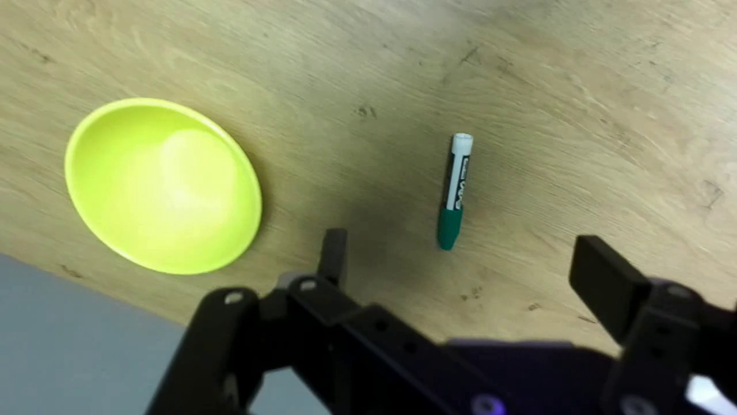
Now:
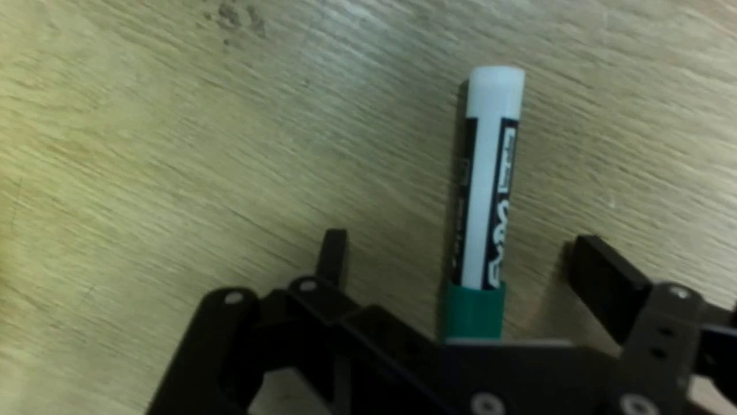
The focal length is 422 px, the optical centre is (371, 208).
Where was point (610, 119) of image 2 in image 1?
[511, 150]
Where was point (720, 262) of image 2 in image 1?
[549, 202]
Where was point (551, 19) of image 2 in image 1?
[490, 113]
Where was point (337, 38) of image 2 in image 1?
[405, 120]
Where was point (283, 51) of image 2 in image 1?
[384, 124]
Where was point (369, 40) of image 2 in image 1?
[418, 120]
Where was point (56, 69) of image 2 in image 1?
[294, 130]
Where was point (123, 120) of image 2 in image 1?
[320, 149]
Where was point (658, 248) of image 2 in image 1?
[526, 197]
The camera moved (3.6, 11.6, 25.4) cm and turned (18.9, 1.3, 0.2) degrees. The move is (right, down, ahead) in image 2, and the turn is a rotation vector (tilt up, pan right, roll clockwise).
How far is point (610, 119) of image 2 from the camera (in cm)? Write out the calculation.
Same point in image 1: (511, 150)
Lens distortion: small
Without the rotation = (511, 150) rotated by (-18.9, -1.3, -0.2) degrees = (502, 290)
Shift in y = 290 - 119 = 171 px
Pixels from centre = 290 - 208 = 82 px
Depth = (focal length × move down - pixels from centre × move ahead) / shift = (422 × 11.6 - 82 × 25.4) / 171 = (4895.2 - 2082.8) / 171 = 2812.4 / 171 = 16.4 cm
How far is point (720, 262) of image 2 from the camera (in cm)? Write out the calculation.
Same point in image 1: (549, 202)
Lens distortion: small
Without the rotation = (549, 202) rotated by (-18.9, -1.3, -0.2) degrees = (547, 345)
Shift in x = 547 - 720 = -173 px
Pixels from centre = 547 - 371 = 176 px
Depth = (focal length × move right - pixels from centre × move ahead) / shift = (422 × 3.6 - 176 × 25.4) / (-173) = (1519.2 - 4470.4) / (-173) = -2951.2 / (-173) = 17.1 cm
